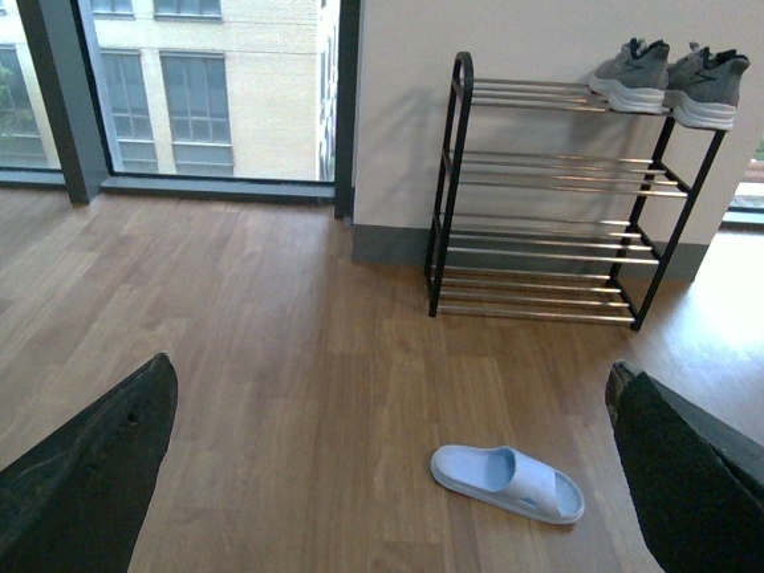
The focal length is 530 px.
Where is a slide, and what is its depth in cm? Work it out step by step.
Pixel: (508, 483)
Opposite edges: (499, 506), (519, 451)
Span in the image = sqrt((519 - 499)^2 + (506 - 451)^2) = 59 px
Real span: about 8.1 cm
Depth = focal length * real span / span in the image = 530 * 8.1 / 59 = 72.8 cm
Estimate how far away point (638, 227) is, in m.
1.227
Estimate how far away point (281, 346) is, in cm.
104.9
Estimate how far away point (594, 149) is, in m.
1.143
